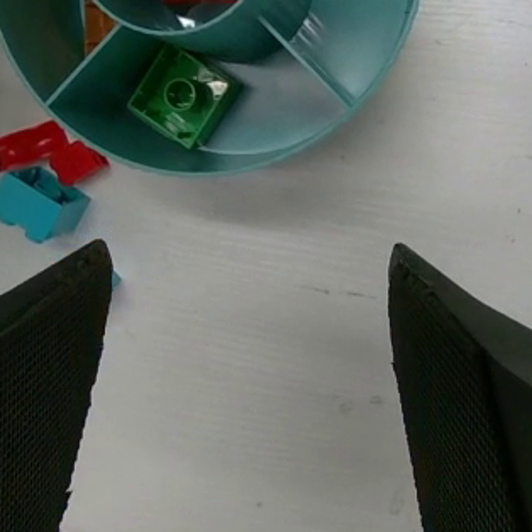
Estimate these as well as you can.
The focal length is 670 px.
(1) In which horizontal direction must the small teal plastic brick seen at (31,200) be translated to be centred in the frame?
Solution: right
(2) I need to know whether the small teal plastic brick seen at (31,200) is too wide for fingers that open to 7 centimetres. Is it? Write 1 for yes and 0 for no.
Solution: 0
